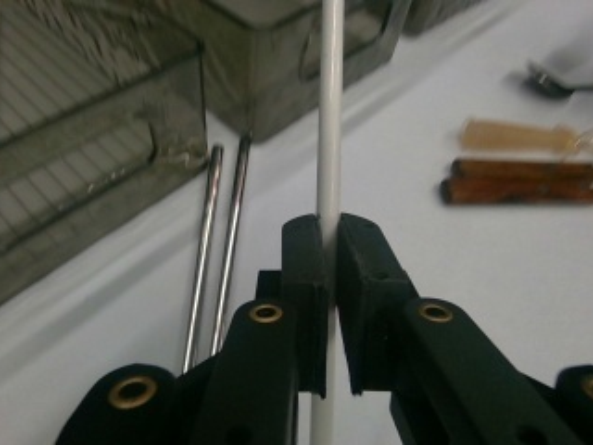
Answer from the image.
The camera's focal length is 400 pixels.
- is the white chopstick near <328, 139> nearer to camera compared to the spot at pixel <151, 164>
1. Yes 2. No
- 1
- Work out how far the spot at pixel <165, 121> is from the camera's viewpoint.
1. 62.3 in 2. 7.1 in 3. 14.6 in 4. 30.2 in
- 2
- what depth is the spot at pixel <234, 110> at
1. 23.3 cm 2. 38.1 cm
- 1
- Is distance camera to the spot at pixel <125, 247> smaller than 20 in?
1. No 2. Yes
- 2
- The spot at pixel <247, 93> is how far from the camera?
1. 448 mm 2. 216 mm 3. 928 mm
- 2
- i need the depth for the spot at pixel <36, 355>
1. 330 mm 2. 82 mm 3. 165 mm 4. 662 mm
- 3
